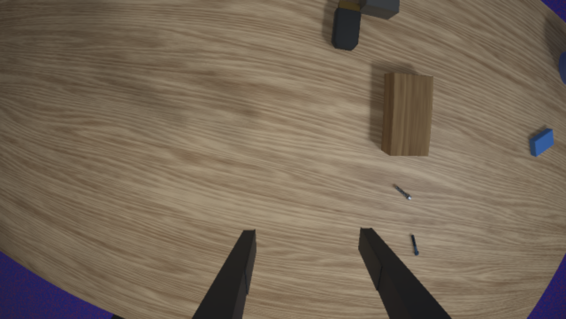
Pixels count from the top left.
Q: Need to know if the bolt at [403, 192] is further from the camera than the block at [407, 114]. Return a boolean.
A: True
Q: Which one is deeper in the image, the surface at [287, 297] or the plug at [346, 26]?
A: The surface at [287, 297].
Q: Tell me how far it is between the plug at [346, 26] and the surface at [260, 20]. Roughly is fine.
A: 0.08m.
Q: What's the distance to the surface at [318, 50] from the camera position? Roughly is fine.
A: 0.26m.
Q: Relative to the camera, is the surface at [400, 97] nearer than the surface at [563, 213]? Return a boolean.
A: True
